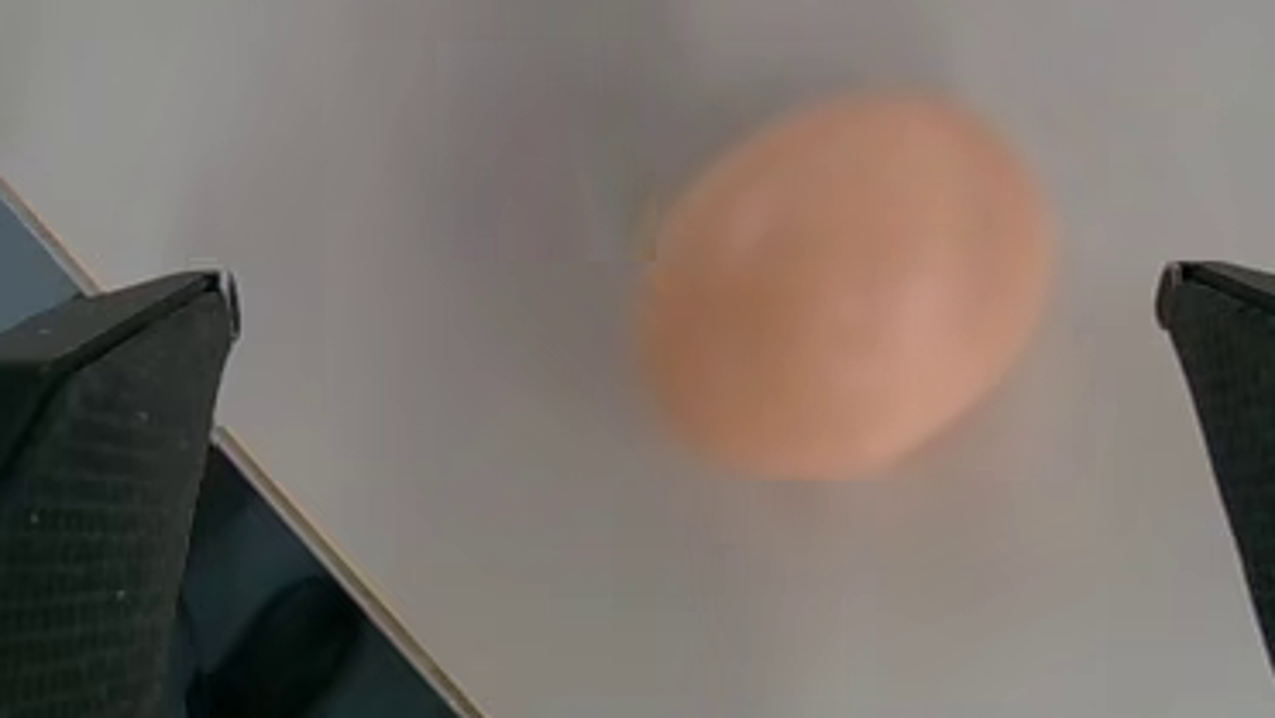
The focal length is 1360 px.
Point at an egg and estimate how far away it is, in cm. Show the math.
Location: (850, 276)
Edges: (669, 416), (1015, 156)
Size in the image = √((1015 - 669)² + (416 - 156)²) = 433 px
Real size ≈ 5.4 cm
Depth = focal length · real size / size in the image = 1360 · 5.4 / 433 = 17.0 cm
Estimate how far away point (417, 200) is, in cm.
20.0
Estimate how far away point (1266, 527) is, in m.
0.090
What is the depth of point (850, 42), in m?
0.203
